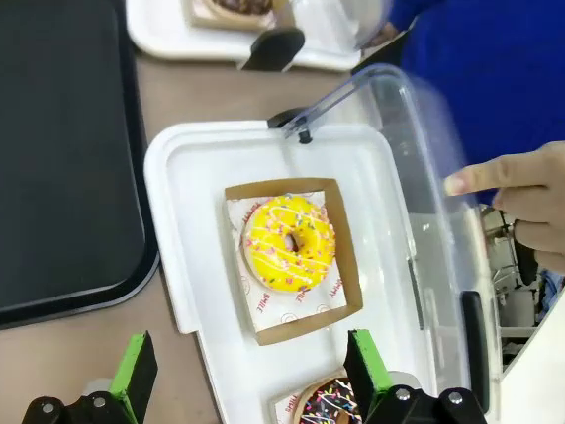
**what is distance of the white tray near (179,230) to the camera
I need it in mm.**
305

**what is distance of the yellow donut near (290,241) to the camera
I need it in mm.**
341

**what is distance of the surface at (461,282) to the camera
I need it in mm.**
205

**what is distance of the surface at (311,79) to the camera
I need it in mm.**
436

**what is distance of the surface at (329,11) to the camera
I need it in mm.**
470

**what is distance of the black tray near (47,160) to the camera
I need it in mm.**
260

